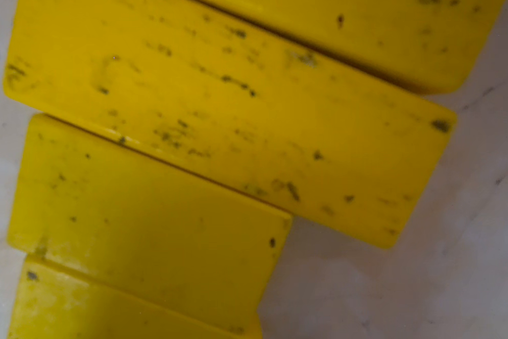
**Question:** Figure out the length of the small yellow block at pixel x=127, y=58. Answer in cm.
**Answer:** about 9.0 centimetres

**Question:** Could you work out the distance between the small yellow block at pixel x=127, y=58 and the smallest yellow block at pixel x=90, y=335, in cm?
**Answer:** about 6.1 centimetres

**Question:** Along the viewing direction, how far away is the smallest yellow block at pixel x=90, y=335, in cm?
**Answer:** about 8.5 centimetres

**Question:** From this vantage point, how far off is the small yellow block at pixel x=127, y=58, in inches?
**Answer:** about 2.8 inches

